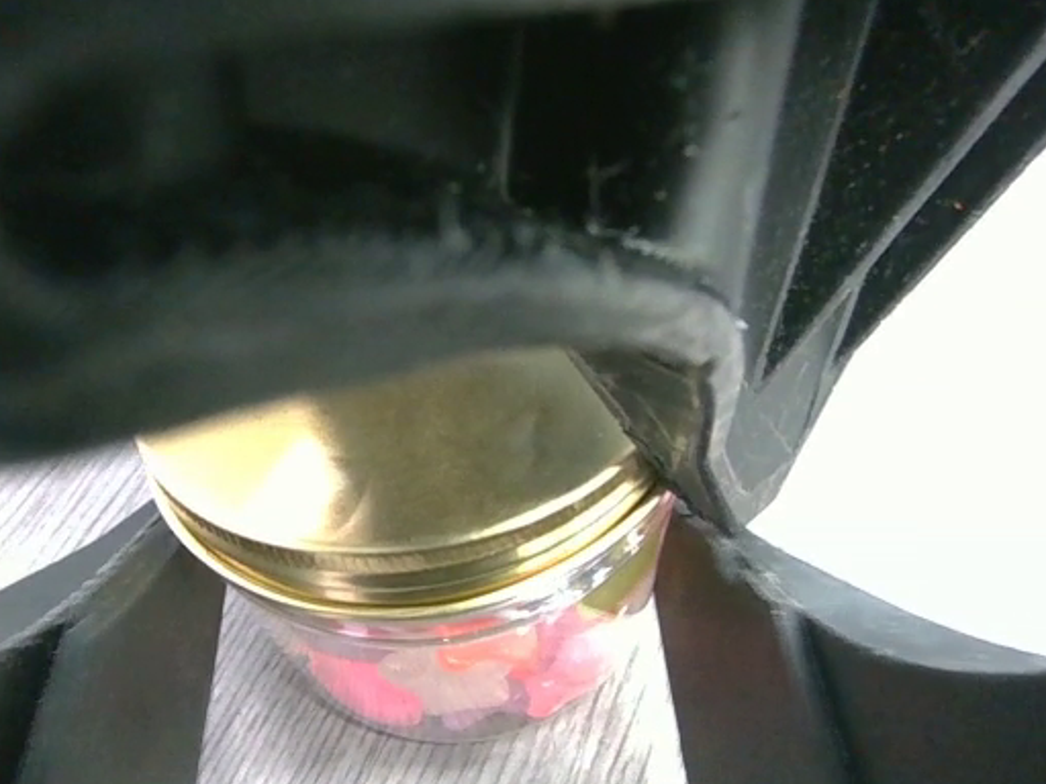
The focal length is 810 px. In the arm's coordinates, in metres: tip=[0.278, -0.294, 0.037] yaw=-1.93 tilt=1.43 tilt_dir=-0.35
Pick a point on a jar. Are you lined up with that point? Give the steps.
Jar: pixel (440, 533)
Spot straight below the gripper: (447, 544)
Error right in the image ≈ 0.001 m
Error up in the image ≈ -0.028 m
Image right, in the arm's axes = (cos(yaw), sin(yaw)) = (cos(-1.93), sin(-1.93)) = (-0.352, -0.936)
Image up, in the arm's axes = (-sin(yaw), cos(yaw)) = (0.936, -0.352)
Move = error right * image right + error up * image up = 0.001 * (-0.352, -0.936) + (-0.028) * (0.936, -0.352) = (-0.027, 0.009) m
Target = tip + move = (0.278, -0.294) + (-0.027, 0.009) = (0.251, -0.285) m
Distance to move = sqrt((-0.027)^2 + 0.009^2) = 0.028 m
Lined up (within 0.02 m)? 0.028 >= 0.02, so no
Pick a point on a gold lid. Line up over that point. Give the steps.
Gold lid: pixel (430, 486)
Spot straight below the gripper: (447, 544)
Error right in the image ≈ 0.000 m
Error up in the image ≈ -0.022 m, after correcting for the viewing angle (in raw pixels, the point is above the landing spot)
Image right, in the arm's axes = (cos(yaw), sin(yaw)) = (cos(-1.93), sin(-1.93)) = (-0.352, -0.936)
Image up, in the arm's axes = (-sin(yaw), cos(yaw)) = (0.936, -0.352)
Move = error right * image right + error up * image up = 0.000 * (-0.352, -0.936) + (-0.022) * (0.936, -0.352) = (-0.021, 0.008) m
Target = tip + move = (0.278, -0.294) + (-0.021, 0.008) = (0.257, -0.286) m
Distance to move = sqrt((-0.021)^2 + 0.008^2) = 0.022 m
Already lined up (within 0.02 m)? 0.022 >= 0.02, so no
